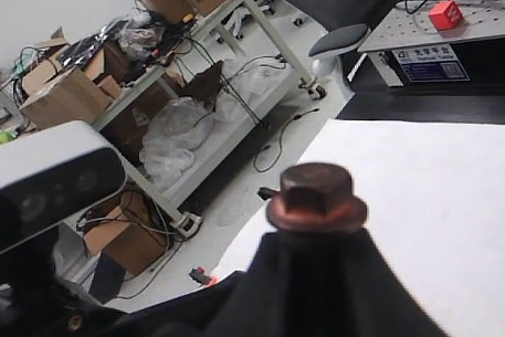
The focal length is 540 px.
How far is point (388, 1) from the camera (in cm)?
158.7
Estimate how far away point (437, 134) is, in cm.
68.7
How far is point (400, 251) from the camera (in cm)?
56.7
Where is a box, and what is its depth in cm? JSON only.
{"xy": [70, 97], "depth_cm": 178.8}
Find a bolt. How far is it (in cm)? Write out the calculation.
Pixel: (315, 200)
Endpoints: (317, 164), (317, 232)
Size in pixels = 232 − 164 = 68 px
Physical size ≈ 1.3 cm
Depth = focal length × physical size ÷ size in pixels = 540 × 1.3 ÷ 68 = 10.3 cm
